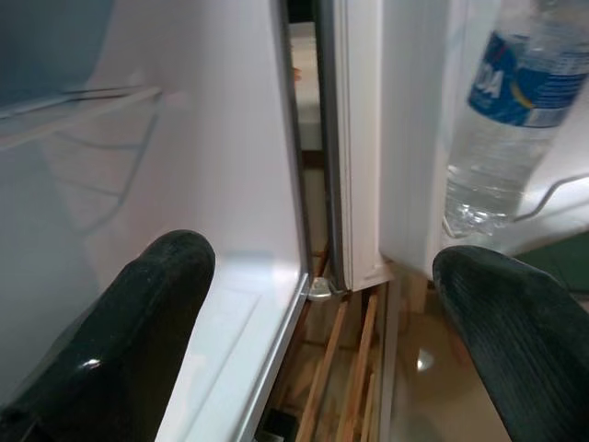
At which pixel can you see the blue label, and how far away, in m?
=> (511, 74), 0.261 metres
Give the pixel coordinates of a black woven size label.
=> Not visible
Give me the range from the camera to the spot at pixel (202, 23). [m]
=> 0.266 metres
